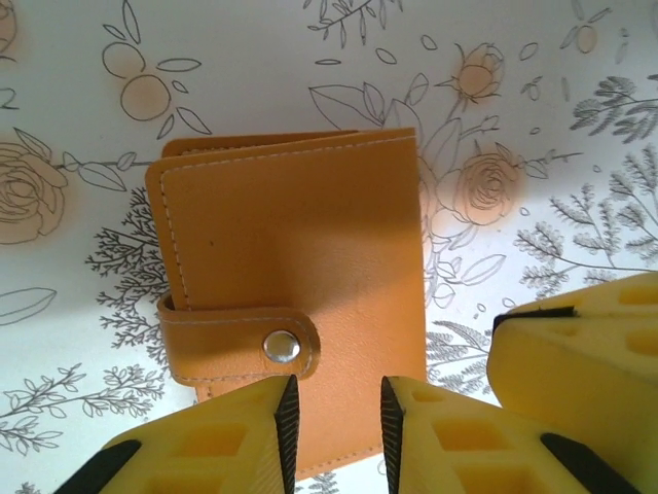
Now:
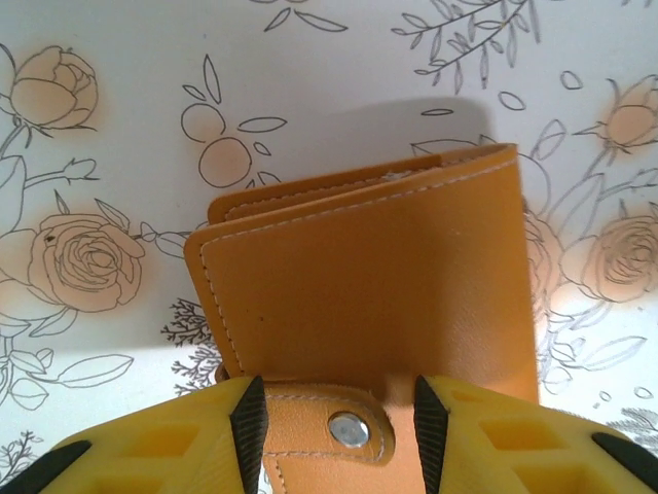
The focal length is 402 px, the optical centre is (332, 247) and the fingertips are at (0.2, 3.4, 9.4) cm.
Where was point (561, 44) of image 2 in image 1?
[419, 14]
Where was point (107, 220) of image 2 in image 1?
[27, 150]
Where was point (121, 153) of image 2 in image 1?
[42, 85]
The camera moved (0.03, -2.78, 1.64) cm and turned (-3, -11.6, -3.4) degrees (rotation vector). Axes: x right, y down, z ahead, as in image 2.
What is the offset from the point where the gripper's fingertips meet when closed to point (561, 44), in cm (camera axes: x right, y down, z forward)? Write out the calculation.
In image 1: (419, 14)
Lens distortion: small
With the camera's turn undone = (419, 14) rotated by (3, 11.6, 3.4) degrees = (530, -25)
Disparity in y = -25 - 44 = -69 px
Pixels from centre = -25 - 247 = -272 px
Depth = (focal length × move down - pixels from centre × move ahead) / disparity = (402 × (-2.78) - (-272) × 1.64) / (-69) = (-1117.56 - (-446.08)) / (-69) = -671.48 / (-69) = 9.7 cm
Right of the camera = (x - centre x) × depth / focal length = (561 - 332) × 9.7 / 402 = 5.5 cm
Down from the camera = (y - centre y) × depth / focal length = (44 - 247) × 9.7 / 402 = -4.9 cm
From the fingertips = (right, down, depth) - fingertips = (5.5, -4.9, 9.7) - (0.2, 3.4, 9.4) = (5.3, -8.3, 0.3) cm
Between the fingers? no
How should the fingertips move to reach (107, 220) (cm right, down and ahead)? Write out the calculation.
In image 1: (27, 150)
Lens distortion: small
With the camera's turn undone = (27, 150) rotated by (3, 11.6, 3.4) degrees = (142, 126)
Disparity in y = 126 - 220 = -94 px
Pixels from centre = 126 - 247 = -121 px
Depth = (focal length × move down - pixels from centre × move ahead) / disparity = (402 × (-2.78) - (-121) × 1.64) / (-94) = (-1117.56 - (-198.44)) / (-94) = -919.12 / (-94) = 9.8 cm
Right of the camera = (x - centre x) × depth / focal length = (107 - 332) × 9.8 / 402 = -5.5 cm
Down from the camera = (y - centre y) × depth / focal length = (220 - 247) × 9.8 / 402 = -0.7 cm
From the fingertips = (right, down, depth) - fingertips = (-5.5, -0.7, 9.8) - (0.2, 3.4, 9.4) = (-5.7, -4.1, 0.4) cm
Between the fingers? no
